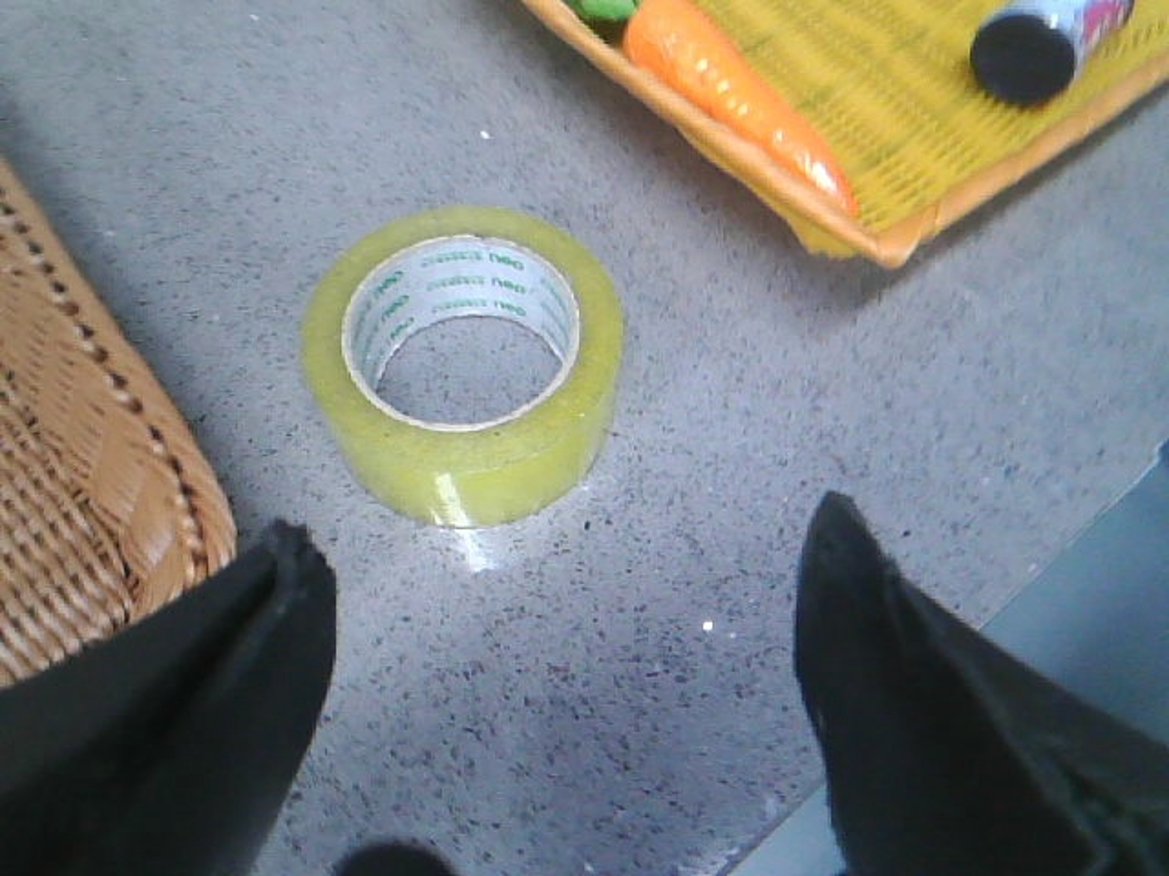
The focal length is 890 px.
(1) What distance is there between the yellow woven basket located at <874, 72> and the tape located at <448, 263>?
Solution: Just about 0.240 m.
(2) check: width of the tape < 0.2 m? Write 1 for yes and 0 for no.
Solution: 1
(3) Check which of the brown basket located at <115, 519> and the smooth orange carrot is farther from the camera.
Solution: The smooth orange carrot is deeper.
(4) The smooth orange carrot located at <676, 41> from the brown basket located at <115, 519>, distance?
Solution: approx 0.294 m
